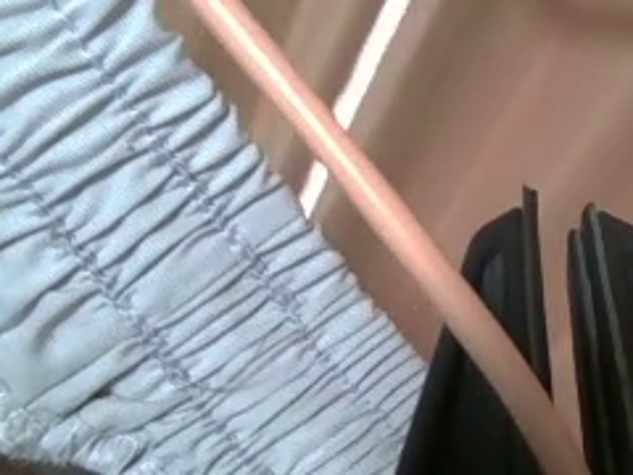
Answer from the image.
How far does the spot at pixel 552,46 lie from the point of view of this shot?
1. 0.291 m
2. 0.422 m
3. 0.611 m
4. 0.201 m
3.

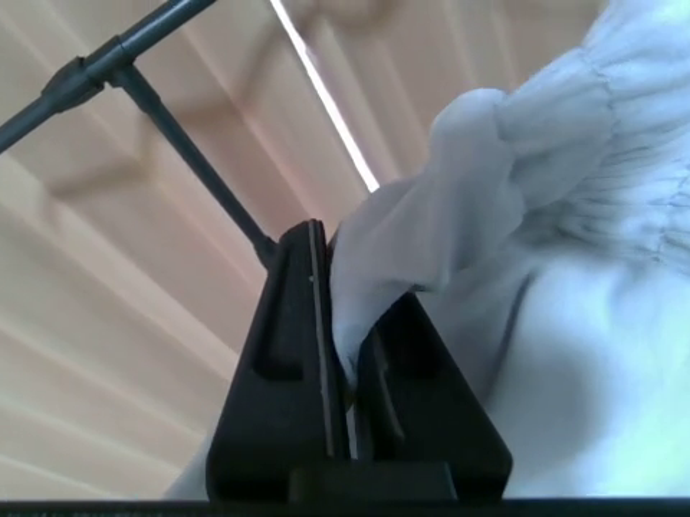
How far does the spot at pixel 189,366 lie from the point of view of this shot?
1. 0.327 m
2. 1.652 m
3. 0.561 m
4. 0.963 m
4.

